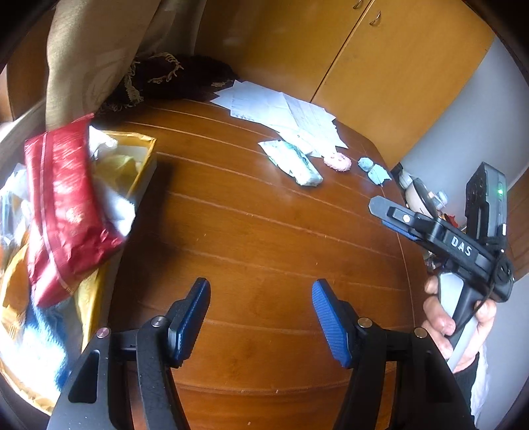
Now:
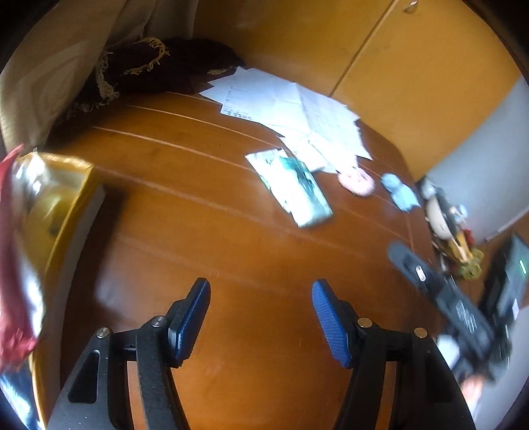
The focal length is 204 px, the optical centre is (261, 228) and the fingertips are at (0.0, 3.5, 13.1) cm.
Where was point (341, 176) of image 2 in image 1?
[326, 158]
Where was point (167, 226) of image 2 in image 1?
[210, 185]
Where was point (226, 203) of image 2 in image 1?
[247, 173]
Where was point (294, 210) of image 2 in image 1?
[296, 176]
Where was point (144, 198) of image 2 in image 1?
[188, 169]
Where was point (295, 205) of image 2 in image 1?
[297, 172]
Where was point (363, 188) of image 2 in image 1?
[343, 165]
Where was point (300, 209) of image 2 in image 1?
[301, 173]
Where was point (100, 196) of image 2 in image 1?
[154, 166]
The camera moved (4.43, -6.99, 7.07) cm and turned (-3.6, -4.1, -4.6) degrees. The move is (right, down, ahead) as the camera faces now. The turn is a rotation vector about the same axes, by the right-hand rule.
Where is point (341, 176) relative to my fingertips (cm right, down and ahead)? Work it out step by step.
Same point in image 1: (326, 158)
Lens distortion: too large to triangulate
Depth by eye ≈ 27.1 cm
Right of the camera ≈ 11.6 cm
Down from the camera ≈ -7.5 cm
Offset = (right, down, depth) - fingertips = (11.6, -7.5, 27.1) - (0.0, 3.5, 13.1) = (11.6, -11.0, 14.0) cm
Would closing now pinch that exact spot? no
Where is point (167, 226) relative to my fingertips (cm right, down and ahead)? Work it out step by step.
Same point in image 1: (210, 185)
Lens distortion: small
Without the rotation = (210, 185) rotated by (3.6, 4.1, 4.6) degrees = (229, 169)
Disparity in x = 229 - 167 = 62 px
Pixels from centre = 229 - 261 = -32 px
Depth = (focal length × move right - pixels from centre × move ahead) / disparity = (204 × 4.43 - (-32) × 7.07) / 62 = (903.72 - (-226.24)) / 62 = 1129.96 / 62 = 18.2 cm
Right of the camera ≈ -9.0 cm
Down from the camera ≈ -0.2 cm
Offset = (right, down, depth) - fingertips = (-9.0, -0.2, 18.2) - (0.0, 3.5, 13.1) = (-9.0, -3.7, 5.1) cm
Would closing now pinch that exact spot? no
